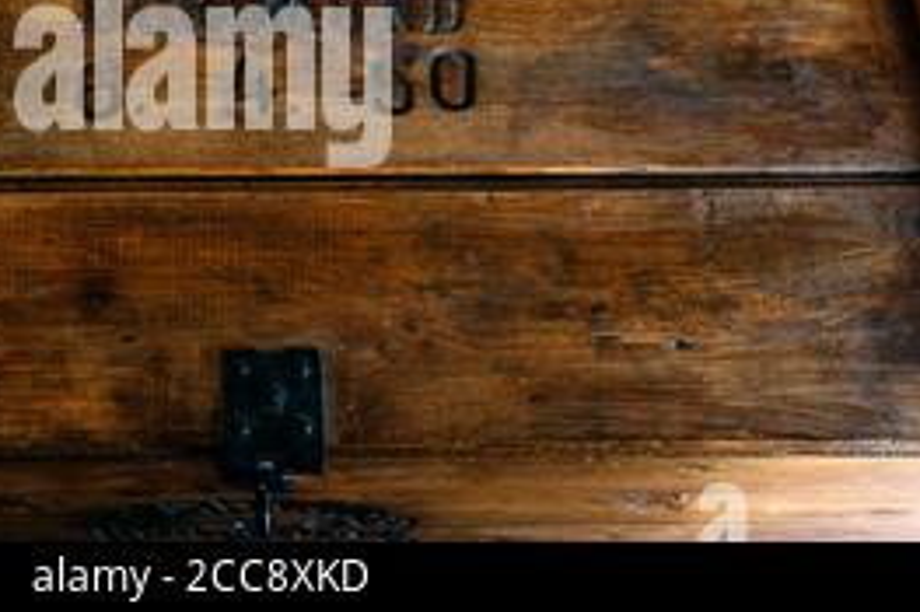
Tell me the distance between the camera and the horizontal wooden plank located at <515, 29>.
37 in
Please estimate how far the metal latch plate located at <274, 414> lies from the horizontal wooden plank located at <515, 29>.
8 in
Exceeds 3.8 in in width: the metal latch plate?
nope
